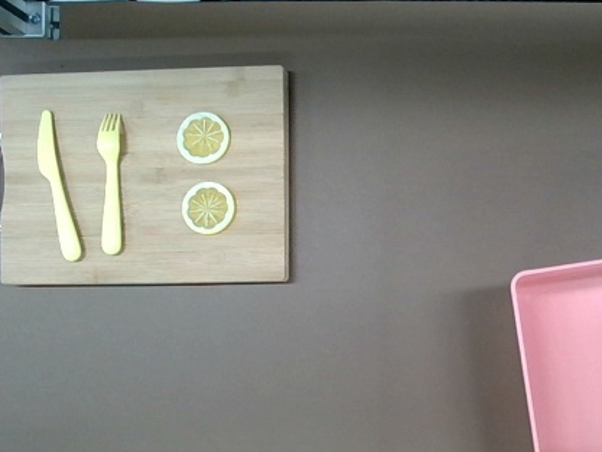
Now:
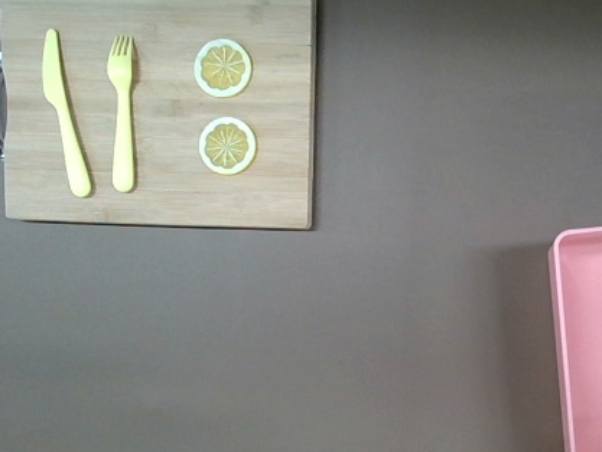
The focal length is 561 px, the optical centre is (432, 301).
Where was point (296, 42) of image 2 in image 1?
[270, 112]
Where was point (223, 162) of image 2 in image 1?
[204, 223]
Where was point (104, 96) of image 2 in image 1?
[94, 167]
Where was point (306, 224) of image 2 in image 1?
[284, 277]
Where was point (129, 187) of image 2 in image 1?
[117, 249]
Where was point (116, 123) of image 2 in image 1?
[105, 192]
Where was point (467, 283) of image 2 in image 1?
[437, 326]
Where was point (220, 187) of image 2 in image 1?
[202, 246]
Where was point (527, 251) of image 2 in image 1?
[493, 293]
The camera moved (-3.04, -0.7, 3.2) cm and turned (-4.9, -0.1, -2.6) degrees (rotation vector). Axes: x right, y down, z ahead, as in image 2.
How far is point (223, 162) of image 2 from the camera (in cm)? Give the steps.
Match in image 1: (204, 223)
Lens distortion: small
Without the rotation = (204, 223) rotated by (4.9, 0.1, 2.6) degrees = (206, 163)
Disparity in x = 206 - 223 = -17 px
Pixels from centre = 206 - 432 = -226 px
Depth = (focal length * move right - pixels from centre * move ahead) / disparity = (561 * (-3.04) - (-226) * 3.2) / (-17) = (-1705.44 - (-723.2)) / (-17) = -982.24 / (-17) = 57.8 cm
